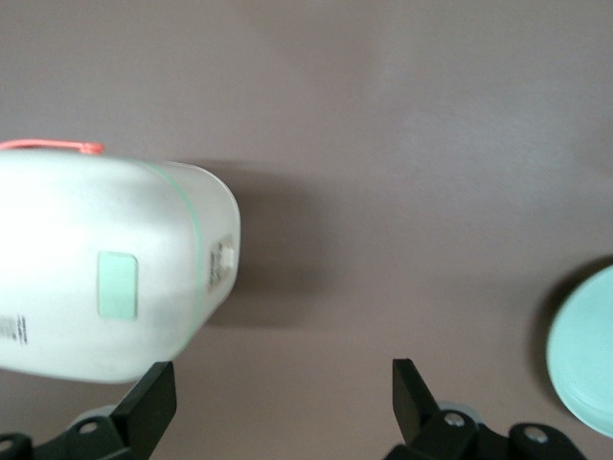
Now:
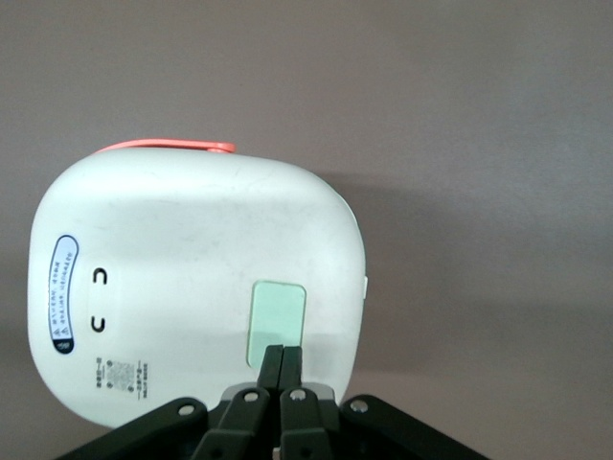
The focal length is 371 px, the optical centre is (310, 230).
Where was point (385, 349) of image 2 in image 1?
[272, 309]
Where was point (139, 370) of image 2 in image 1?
[19, 321]
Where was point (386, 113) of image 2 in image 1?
[266, 108]
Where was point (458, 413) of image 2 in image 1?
[333, 361]
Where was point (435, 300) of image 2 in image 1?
[311, 268]
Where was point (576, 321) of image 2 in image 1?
[424, 284]
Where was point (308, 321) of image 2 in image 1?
[141, 282]
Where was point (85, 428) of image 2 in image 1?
[24, 383]
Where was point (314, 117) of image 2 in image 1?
[206, 111]
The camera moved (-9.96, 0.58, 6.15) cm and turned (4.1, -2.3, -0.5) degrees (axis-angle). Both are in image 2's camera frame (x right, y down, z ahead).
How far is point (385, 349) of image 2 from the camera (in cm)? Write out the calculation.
Same point in image 1: (272, 309)
Lens distortion: small
Without the rotation = (272, 309) rotated by (-4.1, 2.3, 0.5) degrees = (286, 337)
Parallax in x = 286 - 385 = -99 px
Pixels from centre = 286 - 310 = -24 px
Depth = (focal length * move right - pixels from centre * move ahead) / parallax = (371 * (-9.96) - (-24) * 6.15) / (-99) = (-3695.16 - (-147.6)) / (-99) = -3547.56 / (-99) = 35.8 cm
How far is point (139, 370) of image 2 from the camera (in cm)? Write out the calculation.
Same point in image 1: (19, 321)
Lens distortion: small
Without the rotation = (19, 321) rotated by (-4.1, 2.3, 0.5) degrees = (36, 344)
Parallax in x = 36 - 139 = -103 px
Pixels from centre = 36 - 310 = -274 px
Depth = (focal length * move right - pixels from centre * move ahead) / parallax = (371 * (-9.96) - (-274) * 6.15) / (-103) = (-3695.16 - (-1685.1)) / (-103) = -2010.06 / (-103) = 19.5 cm
